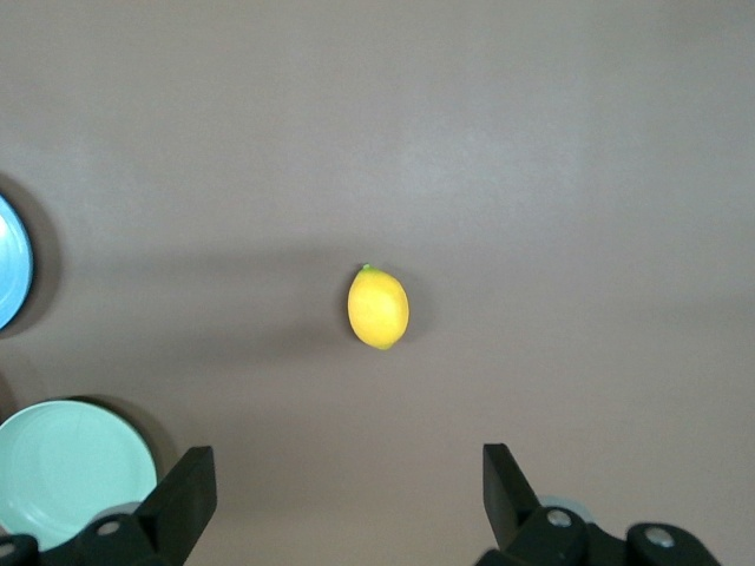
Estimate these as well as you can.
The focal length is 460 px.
Where is the lemon left-right relative to the gripper fingers, and how far? [cm] Right 1.2 centimeters.
Where is the lemon vertically relative to where my hand is pointing, in the wrist camera image? [cm] Up 0.5 centimeters.
By how much should the gripper move forward to bring its tips level with the lemon? [cm] 30.5 centimeters.
